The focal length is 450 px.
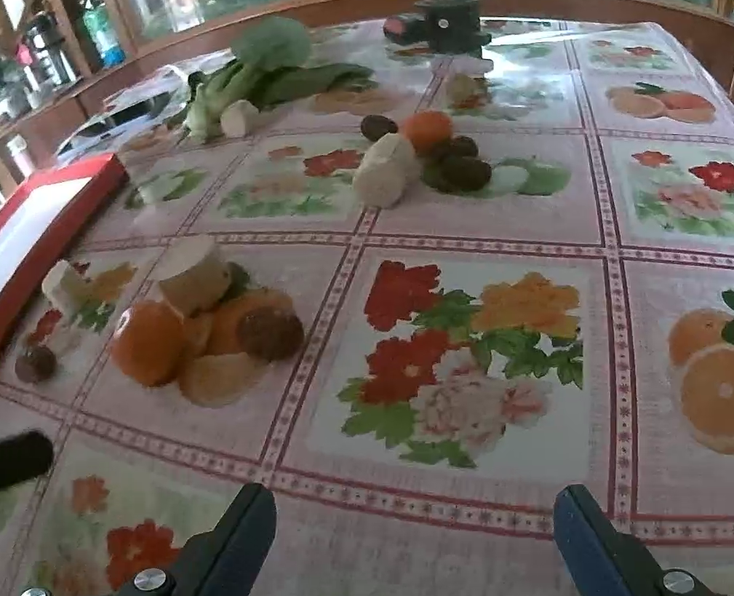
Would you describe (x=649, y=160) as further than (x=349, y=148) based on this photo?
No

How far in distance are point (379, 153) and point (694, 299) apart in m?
0.164

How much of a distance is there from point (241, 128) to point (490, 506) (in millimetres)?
321

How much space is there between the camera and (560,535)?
0.094 meters

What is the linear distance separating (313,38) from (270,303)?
476 millimetres

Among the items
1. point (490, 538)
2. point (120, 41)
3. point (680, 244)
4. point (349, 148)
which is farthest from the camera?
point (120, 41)

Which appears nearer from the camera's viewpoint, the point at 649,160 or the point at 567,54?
the point at 649,160

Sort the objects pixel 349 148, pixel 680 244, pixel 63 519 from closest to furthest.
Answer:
pixel 63 519 < pixel 680 244 < pixel 349 148

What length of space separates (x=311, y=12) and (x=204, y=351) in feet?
3.961

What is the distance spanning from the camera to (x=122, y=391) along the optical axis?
0.188 m

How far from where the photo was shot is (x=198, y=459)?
15.6 cm

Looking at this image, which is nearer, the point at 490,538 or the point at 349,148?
the point at 490,538

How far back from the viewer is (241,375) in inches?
7.02

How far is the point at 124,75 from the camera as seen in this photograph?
1.250m

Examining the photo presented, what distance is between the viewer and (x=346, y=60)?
441 millimetres

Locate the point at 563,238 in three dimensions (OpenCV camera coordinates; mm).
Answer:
(90, -30, 192)

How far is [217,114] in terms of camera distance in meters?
0.340

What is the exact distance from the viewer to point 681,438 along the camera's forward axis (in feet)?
0.379

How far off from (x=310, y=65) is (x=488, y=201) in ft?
1.067

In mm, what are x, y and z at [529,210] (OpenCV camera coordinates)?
(80, -46, 211)

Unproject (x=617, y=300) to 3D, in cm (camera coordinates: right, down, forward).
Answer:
(10.0, -0.2, 16.0)

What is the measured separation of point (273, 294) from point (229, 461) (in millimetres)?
82

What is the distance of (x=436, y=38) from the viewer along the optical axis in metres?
0.404
